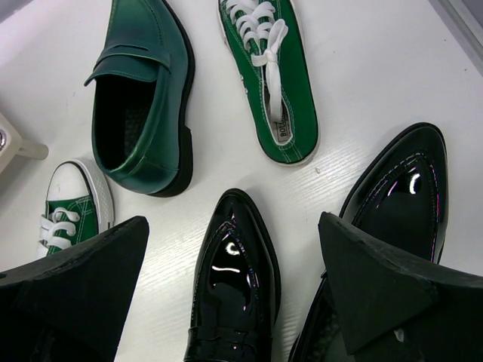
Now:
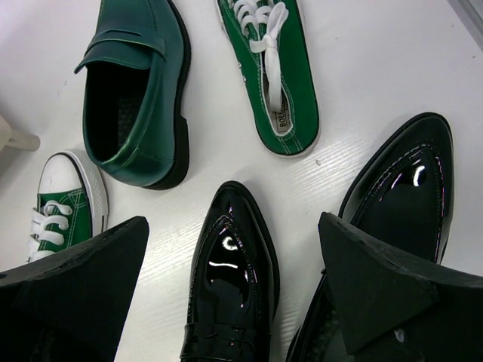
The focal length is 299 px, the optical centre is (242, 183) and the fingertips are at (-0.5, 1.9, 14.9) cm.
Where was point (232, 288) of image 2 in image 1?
[234, 292]
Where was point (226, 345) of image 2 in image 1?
[229, 348]
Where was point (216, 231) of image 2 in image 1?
[219, 237]
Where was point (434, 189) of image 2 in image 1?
[429, 196]
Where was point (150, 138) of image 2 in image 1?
[156, 147]
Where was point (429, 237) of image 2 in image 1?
[425, 242]
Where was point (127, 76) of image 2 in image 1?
[135, 88]
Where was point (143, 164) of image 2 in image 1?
[149, 172]
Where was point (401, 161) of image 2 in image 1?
[397, 169]
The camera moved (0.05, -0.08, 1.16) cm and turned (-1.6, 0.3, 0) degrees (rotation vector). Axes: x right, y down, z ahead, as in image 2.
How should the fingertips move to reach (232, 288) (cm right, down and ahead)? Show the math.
Match in image 1: (234, 292)
Lens distortion: small
Corrected for the turn = (234, 292) rotated by (1.6, -0.3, 0) degrees = (233, 283)
Disparity in y = 283 - 288 = -5 px, too small to triangulate
Depth by eye ≈ 28.1 cm
Right of the camera = (x - centre x) · depth / focal length = (232 - 242) · 28.1 / 299 = -0.9 cm
Down from the camera = (y - centre y) · depth / focal length = (288 - 183) · 28.1 / 299 = 9.9 cm
From the fingertips = (right, down, depth) - fingertips = (-0.9, 9.9, 28.1) - (-0.5, 1.9, 14.9) = (-0.4, 8.0, 13.2) cm
Would the fingertips close on that exact spot? no
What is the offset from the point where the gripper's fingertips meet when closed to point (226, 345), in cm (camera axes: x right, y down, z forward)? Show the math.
Match in image 1: (229, 348)
Lens distortion: small
Corrected for the turn = (229, 348) rotated by (1.6, -0.3, 0) degrees = (228, 337)
Disparity in y = 337 - 345 = -8 px, too small to triangulate
Depth by eye ≈ 25.7 cm
Right of the camera ≈ -1.4 cm
Down from the camera ≈ 14.1 cm
From the fingertips = (right, down, depth) - fingertips = (-1.4, 14.1, 25.7) - (-0.5, 1.9, 14.9) = (-0.9, 12.2, 10.8) cm
Would the fingertips close on that exact spot? no
